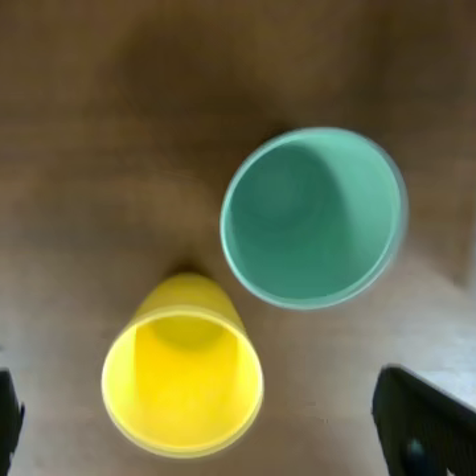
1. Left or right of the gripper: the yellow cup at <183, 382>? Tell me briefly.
Left.
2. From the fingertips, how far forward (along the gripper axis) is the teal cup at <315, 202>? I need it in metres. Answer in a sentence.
That'd be 0.169 metres.
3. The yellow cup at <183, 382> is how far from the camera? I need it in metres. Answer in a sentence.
Its depth is about 0.257 metres.
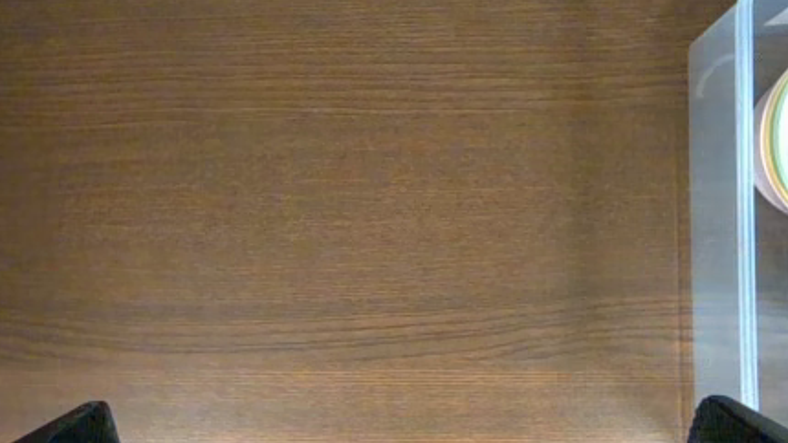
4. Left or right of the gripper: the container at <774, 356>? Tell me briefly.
Right.
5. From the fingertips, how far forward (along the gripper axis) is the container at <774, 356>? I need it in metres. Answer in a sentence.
That'd be 0.247 metres.
